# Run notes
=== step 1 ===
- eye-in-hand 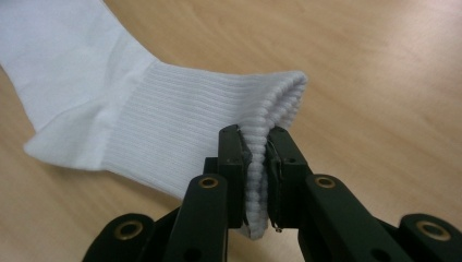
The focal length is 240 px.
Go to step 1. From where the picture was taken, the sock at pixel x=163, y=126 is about 12.9 centimetres away.
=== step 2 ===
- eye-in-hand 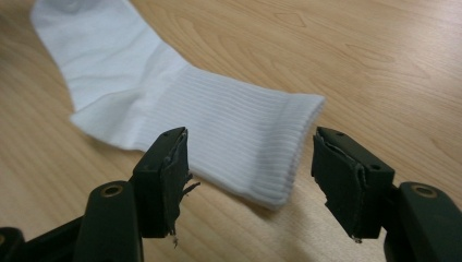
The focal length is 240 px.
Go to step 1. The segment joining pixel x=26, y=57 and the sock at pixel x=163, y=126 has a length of 14.0 centimetres.
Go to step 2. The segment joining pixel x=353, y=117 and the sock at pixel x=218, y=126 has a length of 9.1 centimetres.
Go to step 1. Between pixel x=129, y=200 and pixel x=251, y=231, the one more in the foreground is pixel x=251, y=231.
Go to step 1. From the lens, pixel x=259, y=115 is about 9.7 centimetres away.
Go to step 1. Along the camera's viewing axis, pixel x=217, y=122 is 11.5 centimetres out.
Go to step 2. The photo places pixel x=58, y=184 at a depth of 15.3 centimetres.
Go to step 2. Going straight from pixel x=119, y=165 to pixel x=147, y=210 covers 9.8 centimetres.
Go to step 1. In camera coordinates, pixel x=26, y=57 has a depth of 17.9 centimetres.
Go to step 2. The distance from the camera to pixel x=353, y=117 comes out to 15.9 centimetres.
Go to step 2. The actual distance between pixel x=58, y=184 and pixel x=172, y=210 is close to 12.0 centimetres.
